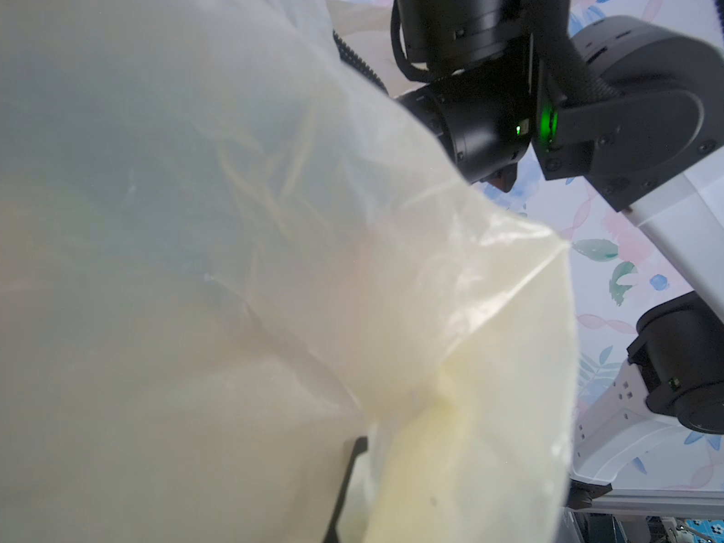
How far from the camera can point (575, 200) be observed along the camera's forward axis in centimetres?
66.6

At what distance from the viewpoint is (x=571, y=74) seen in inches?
5.12

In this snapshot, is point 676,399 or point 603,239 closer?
point 676,399

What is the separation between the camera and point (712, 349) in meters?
0.234

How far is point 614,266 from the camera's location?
63.1cm

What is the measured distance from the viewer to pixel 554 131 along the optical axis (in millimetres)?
138

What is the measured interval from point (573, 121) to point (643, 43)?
3.9cm

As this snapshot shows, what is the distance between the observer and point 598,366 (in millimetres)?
659

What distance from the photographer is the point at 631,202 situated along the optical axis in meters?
0.158

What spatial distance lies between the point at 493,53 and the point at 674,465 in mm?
890

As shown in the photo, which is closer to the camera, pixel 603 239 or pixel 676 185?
pixel 676 185

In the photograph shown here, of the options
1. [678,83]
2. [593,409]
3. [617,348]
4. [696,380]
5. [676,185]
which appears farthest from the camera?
[617,348]

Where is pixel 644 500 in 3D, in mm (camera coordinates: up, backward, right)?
(-448, -604, 593)

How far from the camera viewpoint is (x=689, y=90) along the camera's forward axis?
0.399 ft

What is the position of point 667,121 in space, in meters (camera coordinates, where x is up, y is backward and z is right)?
(0.060, -0.126, 0.131)

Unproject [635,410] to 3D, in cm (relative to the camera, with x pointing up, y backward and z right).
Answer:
(-12.7, -28.4, 26.9)

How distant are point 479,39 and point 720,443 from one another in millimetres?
880

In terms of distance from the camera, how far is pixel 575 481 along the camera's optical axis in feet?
1.333

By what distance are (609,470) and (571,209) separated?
50.1cm

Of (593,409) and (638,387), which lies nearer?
(638,387)

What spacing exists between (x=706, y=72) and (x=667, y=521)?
138.9 cm

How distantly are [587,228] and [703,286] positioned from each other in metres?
0.560

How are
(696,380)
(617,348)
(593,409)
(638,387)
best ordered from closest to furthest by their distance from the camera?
(696,380)
(638,387)
(593,409)
(617,348)
